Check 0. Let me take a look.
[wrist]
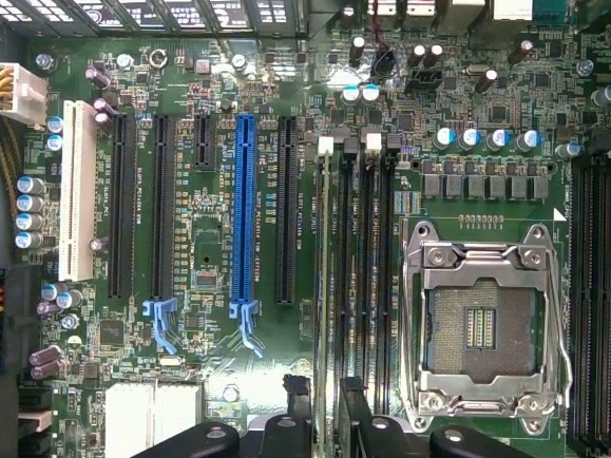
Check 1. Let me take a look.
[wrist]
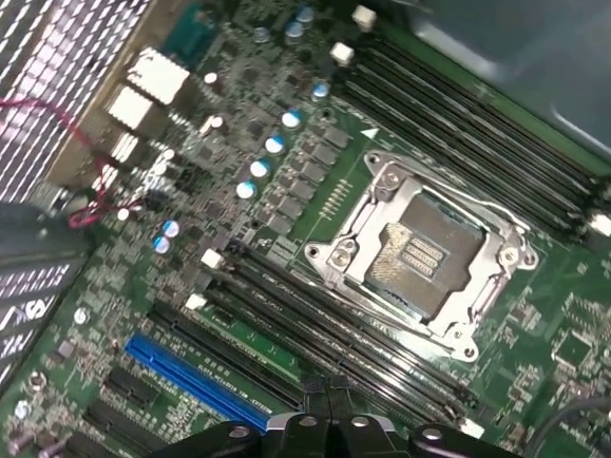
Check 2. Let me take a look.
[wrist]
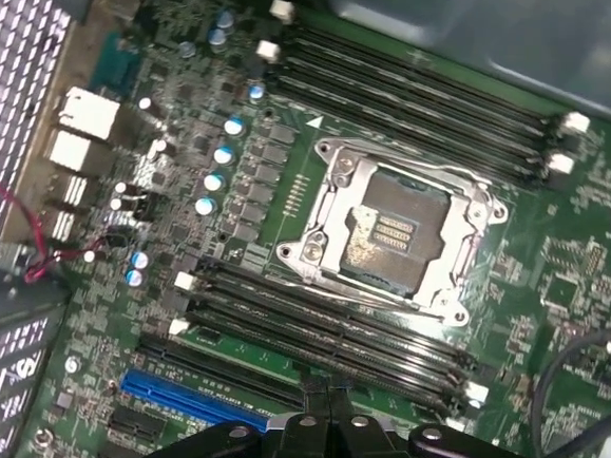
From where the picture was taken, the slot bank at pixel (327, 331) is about 20.7 centimeters away.
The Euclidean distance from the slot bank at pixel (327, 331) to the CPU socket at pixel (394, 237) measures 5.8 centimeters.
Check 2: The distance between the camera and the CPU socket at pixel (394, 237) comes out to 20.8 centimeters.
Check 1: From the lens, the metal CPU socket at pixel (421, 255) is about 20.8 centimeters away.
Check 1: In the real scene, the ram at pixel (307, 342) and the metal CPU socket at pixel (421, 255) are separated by 7.2 centimeters, point to point.
